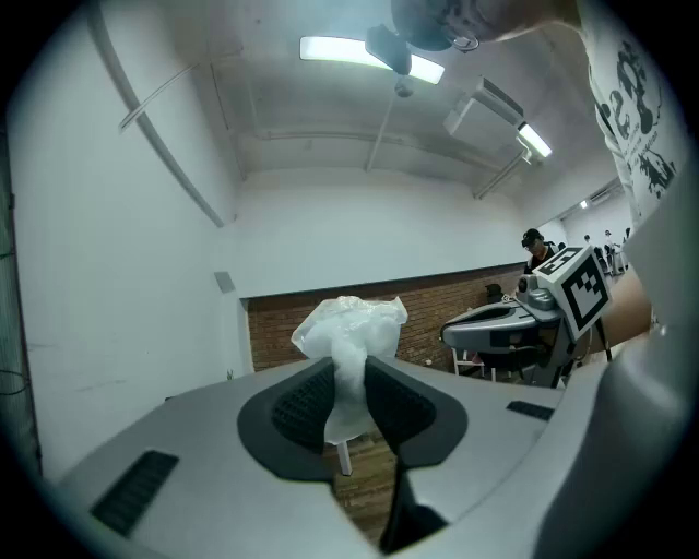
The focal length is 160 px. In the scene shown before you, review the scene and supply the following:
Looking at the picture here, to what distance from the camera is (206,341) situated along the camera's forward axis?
3.798ft

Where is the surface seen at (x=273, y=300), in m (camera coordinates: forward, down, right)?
(1.922, 0.305, -0.951)

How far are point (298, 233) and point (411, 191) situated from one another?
203.5cm

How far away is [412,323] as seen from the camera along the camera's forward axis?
2070 millimetres

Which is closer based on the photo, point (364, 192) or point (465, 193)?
point (364, 192)

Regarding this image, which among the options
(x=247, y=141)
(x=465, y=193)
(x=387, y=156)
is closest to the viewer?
(x=247, y=141)

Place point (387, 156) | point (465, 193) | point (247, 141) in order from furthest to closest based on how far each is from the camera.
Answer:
point (465, 193)
point (387, 156)
point (247, 141)

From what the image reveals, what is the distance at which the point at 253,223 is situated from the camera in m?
1.964

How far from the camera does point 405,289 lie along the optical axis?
2.188m

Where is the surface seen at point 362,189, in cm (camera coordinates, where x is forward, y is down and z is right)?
(239.9, -136.2, 18.3)

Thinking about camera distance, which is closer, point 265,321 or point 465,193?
point 265,321

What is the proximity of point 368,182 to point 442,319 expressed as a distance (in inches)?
94.78

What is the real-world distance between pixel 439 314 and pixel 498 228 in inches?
105.88

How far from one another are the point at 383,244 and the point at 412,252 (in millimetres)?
439

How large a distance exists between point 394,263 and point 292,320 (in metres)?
1.494

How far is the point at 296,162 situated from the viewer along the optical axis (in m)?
2.192

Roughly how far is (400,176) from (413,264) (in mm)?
1725

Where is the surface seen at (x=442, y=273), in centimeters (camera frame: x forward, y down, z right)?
(225.2, -4.1, 136.9)

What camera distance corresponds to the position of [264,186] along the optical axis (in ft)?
7.084

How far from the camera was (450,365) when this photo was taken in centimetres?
197.1

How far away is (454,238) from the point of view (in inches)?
97.74

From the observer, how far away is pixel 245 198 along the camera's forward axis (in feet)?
6.722

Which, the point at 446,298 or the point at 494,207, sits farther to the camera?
the point at 494,207
